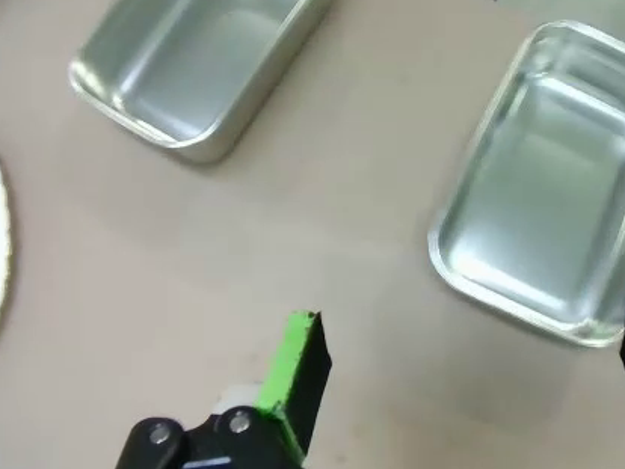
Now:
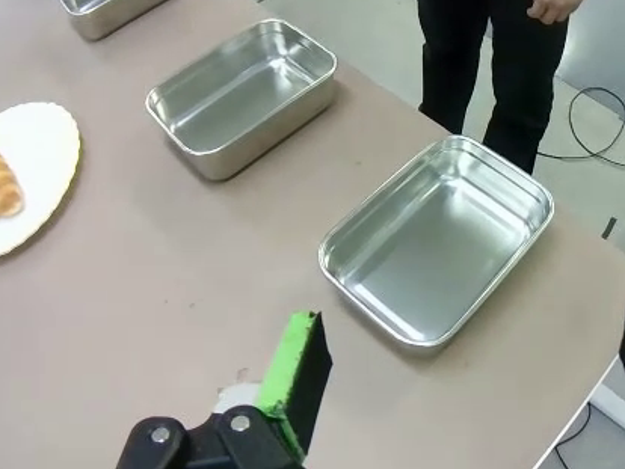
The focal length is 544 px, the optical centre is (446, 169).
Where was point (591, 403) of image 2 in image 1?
hidden
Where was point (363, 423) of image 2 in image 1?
[534, 437]
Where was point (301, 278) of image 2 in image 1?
[389, 274]
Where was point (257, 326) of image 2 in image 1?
[356, 361]
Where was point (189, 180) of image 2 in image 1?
[170, 170]
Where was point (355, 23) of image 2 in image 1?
out of view
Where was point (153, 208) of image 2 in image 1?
[135, 232]
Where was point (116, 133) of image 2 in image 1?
[40, 130]
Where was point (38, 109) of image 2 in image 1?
out of view
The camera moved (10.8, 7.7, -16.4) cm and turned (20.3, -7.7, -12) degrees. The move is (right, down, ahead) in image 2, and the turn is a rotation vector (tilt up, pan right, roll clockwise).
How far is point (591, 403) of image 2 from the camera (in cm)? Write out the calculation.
In image 1: hidden, so can't triangulate
Depth ≈ 126.1 cm
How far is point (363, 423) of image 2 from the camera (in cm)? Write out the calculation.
In image 1: (534, 437)
Lens distortion: too large to triangulate
Depth ≈ 38.6 cm
